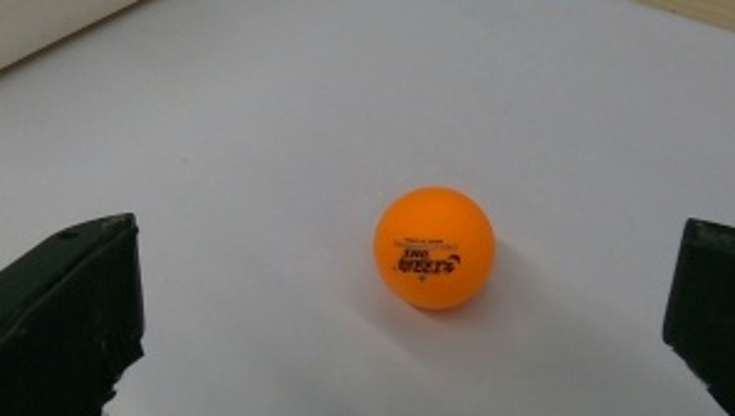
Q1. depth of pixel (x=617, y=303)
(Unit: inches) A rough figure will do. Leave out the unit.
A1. 7

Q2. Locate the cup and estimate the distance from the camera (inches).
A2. not found

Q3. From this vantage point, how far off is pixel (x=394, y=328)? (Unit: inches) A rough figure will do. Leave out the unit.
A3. 7

